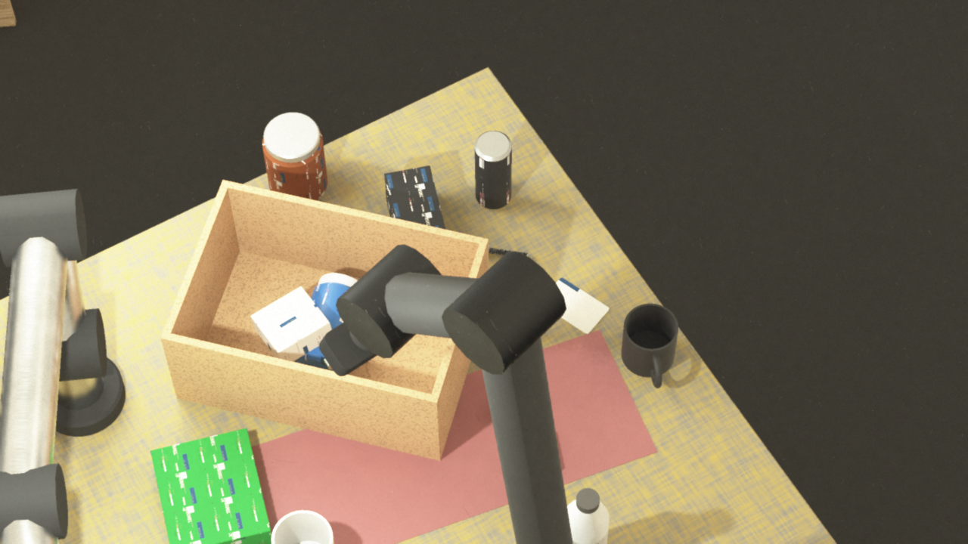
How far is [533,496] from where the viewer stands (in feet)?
8.24

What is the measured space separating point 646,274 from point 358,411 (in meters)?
1.30

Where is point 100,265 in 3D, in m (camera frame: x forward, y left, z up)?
(3.188, 0.554, 0.009)

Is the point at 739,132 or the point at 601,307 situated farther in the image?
the point at 739,132

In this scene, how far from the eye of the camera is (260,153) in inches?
169.41

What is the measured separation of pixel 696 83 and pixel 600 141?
240 mm

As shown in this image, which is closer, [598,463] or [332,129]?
[598,463]

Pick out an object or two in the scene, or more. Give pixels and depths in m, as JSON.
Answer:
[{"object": "box", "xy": [212, 491], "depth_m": 2.952}, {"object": "jar", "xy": [295, 156], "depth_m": 3.129}]

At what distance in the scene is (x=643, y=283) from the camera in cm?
316.6

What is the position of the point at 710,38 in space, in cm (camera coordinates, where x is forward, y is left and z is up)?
(444.0, -45.5, 47.0)

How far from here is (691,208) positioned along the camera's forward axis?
4229mm

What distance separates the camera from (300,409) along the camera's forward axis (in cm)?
300.0

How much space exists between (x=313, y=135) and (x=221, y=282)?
0.808 ft

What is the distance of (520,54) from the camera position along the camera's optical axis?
4423 millimetres

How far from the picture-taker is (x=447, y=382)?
2926mm

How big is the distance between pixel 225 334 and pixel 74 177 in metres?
1.26

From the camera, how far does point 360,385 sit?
2.89 m

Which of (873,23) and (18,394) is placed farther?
(873,23)
